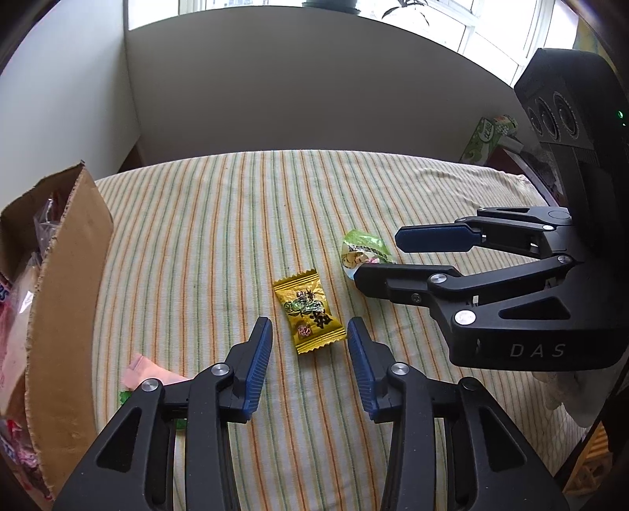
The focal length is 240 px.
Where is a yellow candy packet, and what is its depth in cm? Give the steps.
Position in the image: (300, 293)
Endpoints: (288, 318), (328, 303)
Span in pixels = sqrt((328 - 288)**2 + (318 - 303)**2) = 43 px
Real span ~ 2.3 cm
Depth = focal length * real span / span in pixels = 240 * 2.3 / 43 = 12.8 cm
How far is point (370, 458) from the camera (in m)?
0.093
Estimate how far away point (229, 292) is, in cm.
13.8
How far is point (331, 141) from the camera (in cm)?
64.7
